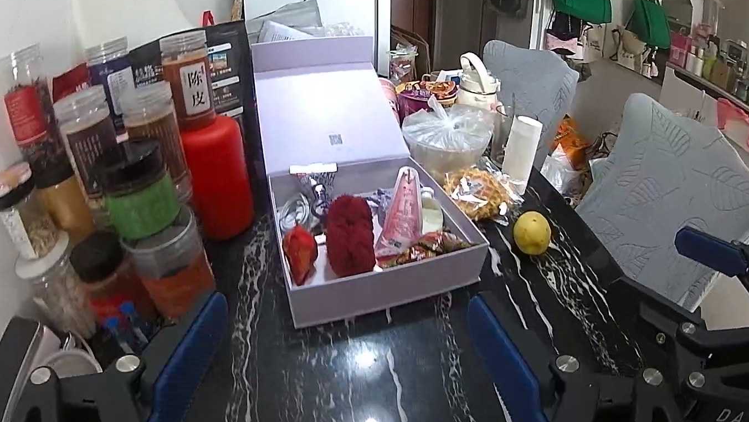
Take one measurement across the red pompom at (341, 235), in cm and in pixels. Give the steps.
Real size ≈ 5.2 cm
Opposite edges: (325, 237), (372, 234)
Size in the image = √((372 − 325)² + (237 − 234)²) = 47 px
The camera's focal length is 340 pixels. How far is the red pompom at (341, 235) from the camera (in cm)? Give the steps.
Depth = focal length × real size ÷ size in the image = 340 × 5.2 ÷ 47 = 37.6 cm
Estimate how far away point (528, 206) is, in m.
0.507
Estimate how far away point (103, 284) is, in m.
0.262
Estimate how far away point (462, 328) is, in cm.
32.5
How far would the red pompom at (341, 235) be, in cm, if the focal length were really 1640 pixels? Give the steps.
Depth = focal length × real size ÷ size in the image = 1640 × 5.2 ÷ 47 = 181.4 cm
